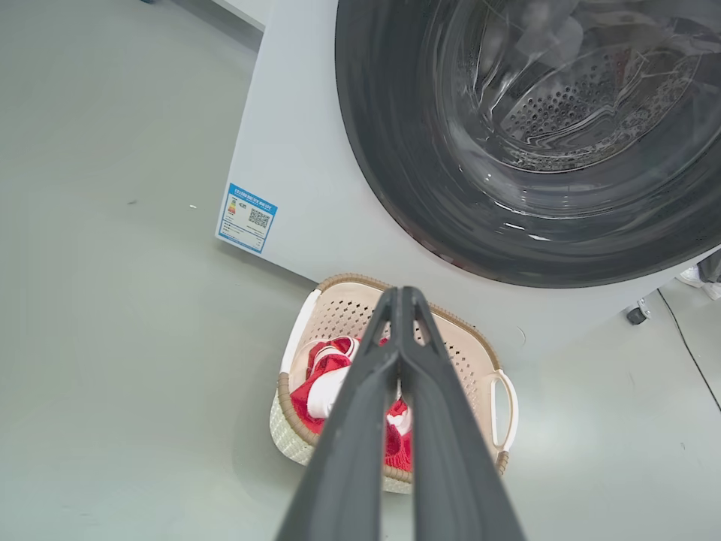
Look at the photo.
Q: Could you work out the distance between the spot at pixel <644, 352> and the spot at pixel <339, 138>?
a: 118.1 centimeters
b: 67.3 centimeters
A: a: 118.1 centimeters
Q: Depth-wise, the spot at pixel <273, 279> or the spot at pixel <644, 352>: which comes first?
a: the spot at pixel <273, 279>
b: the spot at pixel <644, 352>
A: a: the spot at pixel <273, 279>
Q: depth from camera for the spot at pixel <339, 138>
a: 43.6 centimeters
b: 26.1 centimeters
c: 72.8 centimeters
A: a: 43.6 centimeters
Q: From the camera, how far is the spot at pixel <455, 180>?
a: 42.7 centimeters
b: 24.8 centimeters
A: a: 42.7 centimeters
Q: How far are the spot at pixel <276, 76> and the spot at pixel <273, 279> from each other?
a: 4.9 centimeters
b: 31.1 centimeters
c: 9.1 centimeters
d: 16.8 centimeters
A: b: 31.1 centimeters
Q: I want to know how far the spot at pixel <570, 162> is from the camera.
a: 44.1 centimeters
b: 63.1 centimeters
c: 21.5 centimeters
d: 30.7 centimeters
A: a: 44.1 centimeters
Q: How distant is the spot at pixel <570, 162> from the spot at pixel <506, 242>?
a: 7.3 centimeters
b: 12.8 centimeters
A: b: 12.8 centimeters
